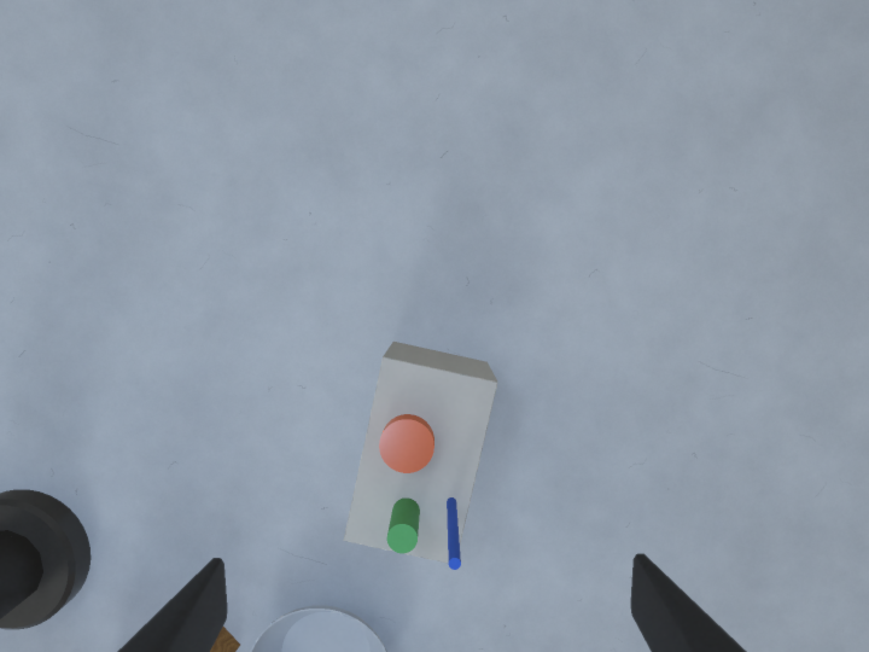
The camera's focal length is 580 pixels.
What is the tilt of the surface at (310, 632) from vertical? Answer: 90 degrees
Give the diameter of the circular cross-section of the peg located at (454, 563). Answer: 0.5 centimeters
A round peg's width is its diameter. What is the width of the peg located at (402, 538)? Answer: 1.5 centimeters
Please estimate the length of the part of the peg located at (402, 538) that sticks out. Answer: 3.4 centimeters
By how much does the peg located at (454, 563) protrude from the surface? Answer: 6.9 centimeters
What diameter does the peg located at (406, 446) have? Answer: 2.9 centimeters
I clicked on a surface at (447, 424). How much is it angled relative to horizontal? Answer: 0 degrees
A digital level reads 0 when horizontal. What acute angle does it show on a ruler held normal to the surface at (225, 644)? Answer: 24 degrees
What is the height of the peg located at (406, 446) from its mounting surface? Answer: 1.1 centimeters
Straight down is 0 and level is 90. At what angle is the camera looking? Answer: 5 degrees
